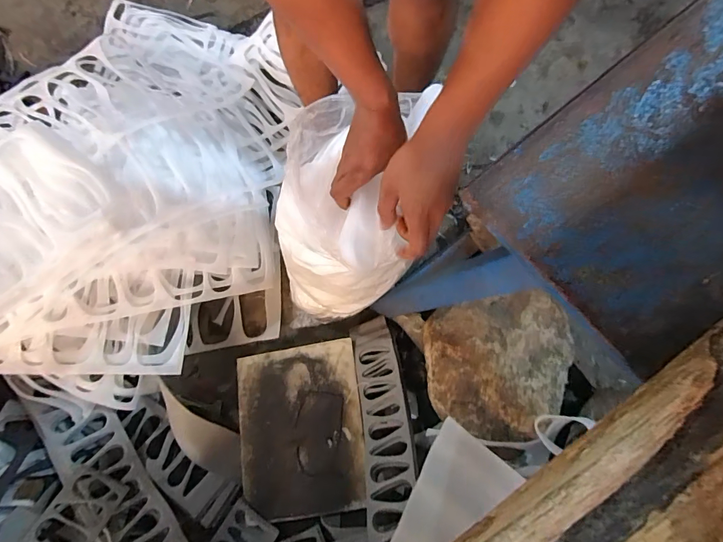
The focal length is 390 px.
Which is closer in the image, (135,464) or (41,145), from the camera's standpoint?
(41,145)

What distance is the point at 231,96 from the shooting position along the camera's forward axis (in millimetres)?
923

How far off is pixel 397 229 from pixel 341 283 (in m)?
0.178

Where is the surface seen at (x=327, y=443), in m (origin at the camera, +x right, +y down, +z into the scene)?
(-0.067, 0.340, 0.781)

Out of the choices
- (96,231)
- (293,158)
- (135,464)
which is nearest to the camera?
(293,158)

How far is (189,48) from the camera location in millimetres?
935

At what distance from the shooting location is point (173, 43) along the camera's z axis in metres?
0.936

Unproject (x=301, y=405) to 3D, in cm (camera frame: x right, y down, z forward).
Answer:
(-12.4, 27.5, 80.7)

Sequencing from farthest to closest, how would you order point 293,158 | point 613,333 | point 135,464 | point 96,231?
point 135,464 → point 96,231 → point 293,158 → point 613,333

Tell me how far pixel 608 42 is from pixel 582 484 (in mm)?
1349

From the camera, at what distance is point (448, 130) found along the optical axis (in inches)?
14.81

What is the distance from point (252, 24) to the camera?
1.010 m

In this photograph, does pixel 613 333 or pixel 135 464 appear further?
pixel 135 464

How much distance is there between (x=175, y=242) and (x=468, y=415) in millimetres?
595

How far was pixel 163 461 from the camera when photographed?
76.1 centimetres

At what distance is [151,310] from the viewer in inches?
27.88

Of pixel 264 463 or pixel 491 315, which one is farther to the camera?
pixel 264 463

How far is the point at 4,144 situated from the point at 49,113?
4.17 inches

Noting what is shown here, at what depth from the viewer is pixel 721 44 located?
15.3 centimetres

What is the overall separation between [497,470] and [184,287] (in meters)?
0.617

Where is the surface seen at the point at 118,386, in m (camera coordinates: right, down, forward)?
(-0.454, 0.215, 0.724)

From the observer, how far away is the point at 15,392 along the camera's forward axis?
2.285 feet

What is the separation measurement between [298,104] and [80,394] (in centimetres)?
75.7
